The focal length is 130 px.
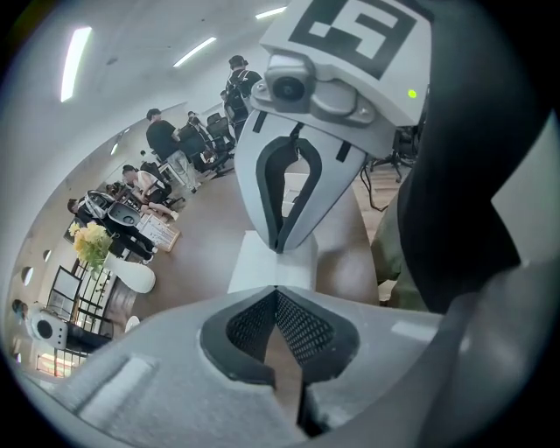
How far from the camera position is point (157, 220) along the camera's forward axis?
436 mm

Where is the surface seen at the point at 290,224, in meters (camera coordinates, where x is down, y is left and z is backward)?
(0.002, -0.011, -0.117)

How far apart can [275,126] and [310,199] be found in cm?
7.0

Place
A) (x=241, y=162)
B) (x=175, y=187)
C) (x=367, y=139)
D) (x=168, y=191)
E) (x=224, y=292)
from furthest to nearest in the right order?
(x=175, y=187) > (x=168, y=191) > (x=224, y=292) > (x=241, y=162) > (x=367, y=139)

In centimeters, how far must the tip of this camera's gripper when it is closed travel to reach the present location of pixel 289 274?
1.0

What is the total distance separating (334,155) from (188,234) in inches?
22.91

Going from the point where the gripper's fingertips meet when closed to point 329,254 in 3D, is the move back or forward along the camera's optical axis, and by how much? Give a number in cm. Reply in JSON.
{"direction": "forward", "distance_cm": 17.8}

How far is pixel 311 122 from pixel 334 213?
0.983 ft

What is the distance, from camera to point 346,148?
0.092 m

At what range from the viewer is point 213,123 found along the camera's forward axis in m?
2.161

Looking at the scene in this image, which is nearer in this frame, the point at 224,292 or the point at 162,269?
the point at 224,292

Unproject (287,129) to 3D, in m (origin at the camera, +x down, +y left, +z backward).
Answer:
(-0.079, -0.008, -0.098)

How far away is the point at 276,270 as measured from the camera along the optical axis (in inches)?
4.79

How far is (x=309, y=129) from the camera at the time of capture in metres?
0.095

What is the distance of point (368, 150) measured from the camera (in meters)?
0.085

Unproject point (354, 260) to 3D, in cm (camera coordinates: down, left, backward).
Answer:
(8.3, -17.0, -26.1)

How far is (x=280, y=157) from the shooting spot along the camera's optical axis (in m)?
0.114

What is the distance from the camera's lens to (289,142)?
0.336 feet

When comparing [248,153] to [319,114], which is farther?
[248,153]

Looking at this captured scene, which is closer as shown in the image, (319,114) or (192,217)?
(319,114)

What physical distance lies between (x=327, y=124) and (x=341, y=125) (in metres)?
0.011

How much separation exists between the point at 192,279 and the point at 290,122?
1.476ft

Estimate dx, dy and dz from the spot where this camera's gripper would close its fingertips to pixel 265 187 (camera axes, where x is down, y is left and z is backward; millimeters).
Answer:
(-84, 18, -2)

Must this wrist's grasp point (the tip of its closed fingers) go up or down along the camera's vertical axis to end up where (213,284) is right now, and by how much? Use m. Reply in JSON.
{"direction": "down", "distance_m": 0.115}

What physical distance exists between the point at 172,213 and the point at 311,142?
277.3 cm

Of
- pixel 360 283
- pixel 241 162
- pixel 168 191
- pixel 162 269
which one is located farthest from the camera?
pixel 168 191

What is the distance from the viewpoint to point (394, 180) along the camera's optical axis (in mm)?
1319
